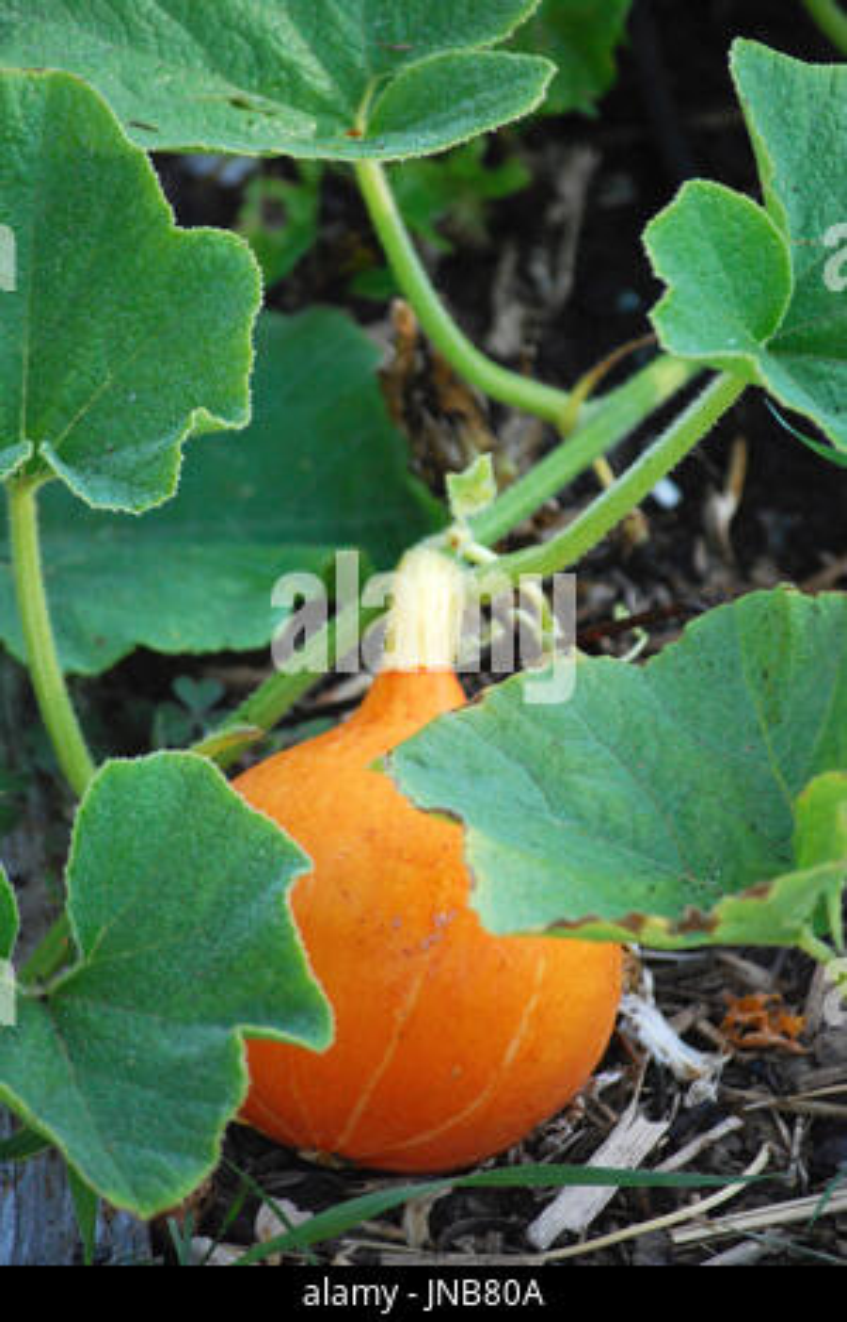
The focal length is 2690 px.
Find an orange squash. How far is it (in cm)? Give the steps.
Position in the image: (416, 964)
Endpoints: (348, 721), (467, 1162)
Span in pixels = √((467 − 348)² + (1162 − 721)²) = 457 px
Actual span ≈ 17.1 cm
Distance = focal length × actual span / span in pixels = 2690 × 17.1 / 457 = 100.7 cm
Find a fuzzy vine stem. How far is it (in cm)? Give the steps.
Position in the image: (484, 532)
Endpoints: (201, 752), (681, 362)
Span in pixels = √((681 − 201)² + (752 − 362)²) = 618 px
Actual span ≈ 27.4 cm
Distance = focal length × actual span / span in pixels = 2690 × 27.4 / 618 = 119.3 cm
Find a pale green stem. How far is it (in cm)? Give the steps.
Position in the image: (441, 317)
Endpoints: (357, 162), (557, 425)
Span in pixels = √((557 − 357)² + (425 − 162)²) = 330 px
Actual span ≈ 15.2 cm
Distance = focal length × actual span / span in pixels = 2690 × 15.2 / 330 = 123.9 cm
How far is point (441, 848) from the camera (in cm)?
101.7
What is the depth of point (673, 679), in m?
1.000
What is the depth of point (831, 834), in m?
0.914
